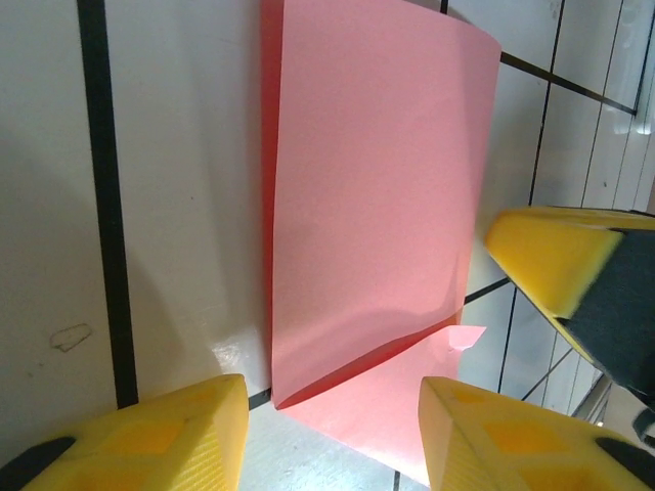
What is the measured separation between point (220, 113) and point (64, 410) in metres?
0.06

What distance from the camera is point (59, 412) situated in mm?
71

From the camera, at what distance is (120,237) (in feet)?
0.24

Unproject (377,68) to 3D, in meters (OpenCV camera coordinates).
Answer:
(0.014, -0.048, 0.109)

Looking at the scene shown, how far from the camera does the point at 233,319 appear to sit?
0.307 feet

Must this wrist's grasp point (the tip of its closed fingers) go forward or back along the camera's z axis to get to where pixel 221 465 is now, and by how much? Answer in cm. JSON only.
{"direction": "back", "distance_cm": 2.0}

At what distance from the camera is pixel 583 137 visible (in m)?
0.25

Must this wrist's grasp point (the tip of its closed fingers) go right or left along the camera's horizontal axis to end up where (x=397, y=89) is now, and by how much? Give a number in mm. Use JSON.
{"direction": "right", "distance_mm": 19}

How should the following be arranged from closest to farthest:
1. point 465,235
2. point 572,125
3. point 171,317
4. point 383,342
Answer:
point 171,317 < point 383,342 < point 465,235 < point 572,125

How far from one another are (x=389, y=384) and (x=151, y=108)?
0.388 feet

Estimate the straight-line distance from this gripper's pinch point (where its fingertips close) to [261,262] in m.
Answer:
0.04

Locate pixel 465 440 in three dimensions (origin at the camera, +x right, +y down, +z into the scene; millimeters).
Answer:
(23, 31, 65)

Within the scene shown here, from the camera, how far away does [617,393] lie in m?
0.59

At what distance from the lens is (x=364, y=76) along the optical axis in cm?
10.6

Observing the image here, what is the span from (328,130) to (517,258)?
0.291 feet

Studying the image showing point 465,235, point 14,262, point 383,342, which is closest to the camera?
point 14,262

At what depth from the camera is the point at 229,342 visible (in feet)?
0.31

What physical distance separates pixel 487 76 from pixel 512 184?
0.189 ft

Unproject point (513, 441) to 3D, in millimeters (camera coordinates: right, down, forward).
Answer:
(34, 35, 73)

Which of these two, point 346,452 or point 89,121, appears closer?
point 89,121

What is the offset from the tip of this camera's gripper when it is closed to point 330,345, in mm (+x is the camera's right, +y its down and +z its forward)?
(0, -6, 25)

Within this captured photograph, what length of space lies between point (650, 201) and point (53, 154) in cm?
61.8

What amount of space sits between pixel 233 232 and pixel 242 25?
1.65 inches

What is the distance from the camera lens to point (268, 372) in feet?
0.34

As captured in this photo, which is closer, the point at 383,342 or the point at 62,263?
the point at 62,263

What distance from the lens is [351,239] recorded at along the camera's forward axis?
0.12 metres
